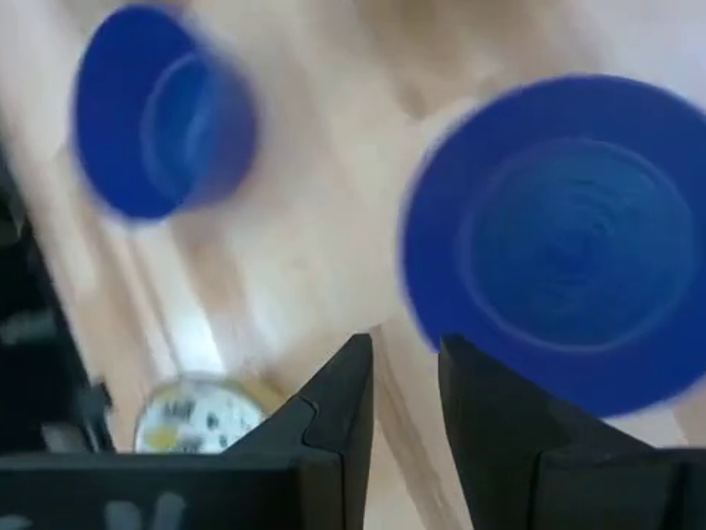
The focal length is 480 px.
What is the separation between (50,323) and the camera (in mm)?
389

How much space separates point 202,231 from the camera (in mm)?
302

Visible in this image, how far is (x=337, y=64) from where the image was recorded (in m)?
0.248

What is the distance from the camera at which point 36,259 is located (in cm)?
39.4

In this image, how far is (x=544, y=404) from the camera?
70 mm

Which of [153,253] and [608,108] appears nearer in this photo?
[608,108]

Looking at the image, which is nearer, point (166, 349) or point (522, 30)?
point (522, 30)

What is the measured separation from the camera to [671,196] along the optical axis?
18.3cm

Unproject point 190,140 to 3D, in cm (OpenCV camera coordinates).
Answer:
(-10.2, -7.8, 30.0)

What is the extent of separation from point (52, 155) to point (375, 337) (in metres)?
0.303

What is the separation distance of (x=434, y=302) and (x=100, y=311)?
10.41 inches

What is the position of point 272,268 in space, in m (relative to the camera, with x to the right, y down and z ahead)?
(-0.046, 0.002, 0.278)

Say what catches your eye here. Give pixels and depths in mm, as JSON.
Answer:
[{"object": "blue bowl", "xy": [587, 236], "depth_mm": 198}]

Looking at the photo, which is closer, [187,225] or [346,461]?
[346,461]

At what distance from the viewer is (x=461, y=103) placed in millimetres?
219

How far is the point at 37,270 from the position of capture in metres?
0.394

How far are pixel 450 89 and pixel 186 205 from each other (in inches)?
5.80

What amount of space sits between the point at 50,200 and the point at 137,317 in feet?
0.428
